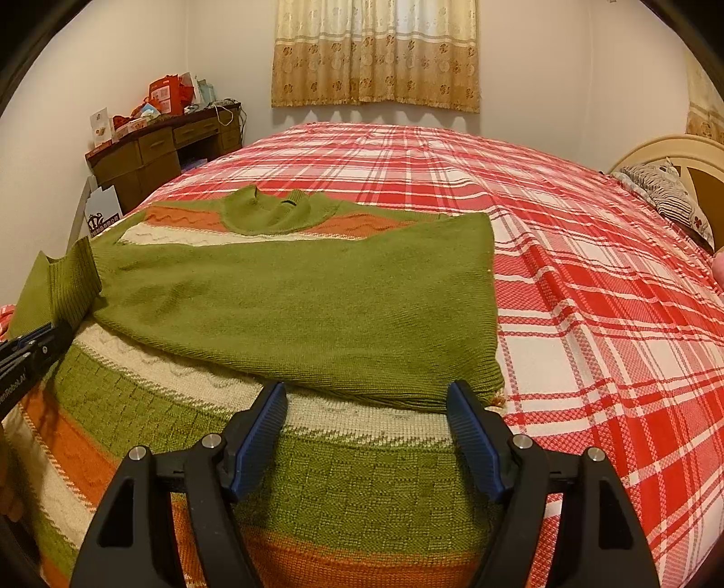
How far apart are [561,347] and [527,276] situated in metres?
0.072

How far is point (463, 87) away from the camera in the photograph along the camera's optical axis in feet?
4.100

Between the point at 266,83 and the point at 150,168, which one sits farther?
the point at 266,83

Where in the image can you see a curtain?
(376,50)

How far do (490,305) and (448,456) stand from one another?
0.076 meters

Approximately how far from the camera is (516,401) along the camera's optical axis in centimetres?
11.2

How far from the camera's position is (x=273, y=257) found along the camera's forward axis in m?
0.180

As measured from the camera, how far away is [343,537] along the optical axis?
2.72 inches

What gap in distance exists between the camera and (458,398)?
94 mm

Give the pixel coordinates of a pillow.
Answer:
[670, 195]

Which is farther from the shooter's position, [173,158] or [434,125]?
[434,125]

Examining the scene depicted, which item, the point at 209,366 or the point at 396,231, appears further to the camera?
the point at 396,231

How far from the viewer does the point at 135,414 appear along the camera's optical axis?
0.301ft

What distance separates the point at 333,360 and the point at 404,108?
1.944 metres

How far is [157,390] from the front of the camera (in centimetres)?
10.3

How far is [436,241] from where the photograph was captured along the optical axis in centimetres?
17.4

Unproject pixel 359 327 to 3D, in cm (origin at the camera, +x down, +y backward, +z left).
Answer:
(0.7, -12.8, 0.3)

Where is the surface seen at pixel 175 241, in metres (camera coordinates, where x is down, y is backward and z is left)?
(-0.062, -0.201, 0.168)

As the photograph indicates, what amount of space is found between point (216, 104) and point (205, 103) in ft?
0.387
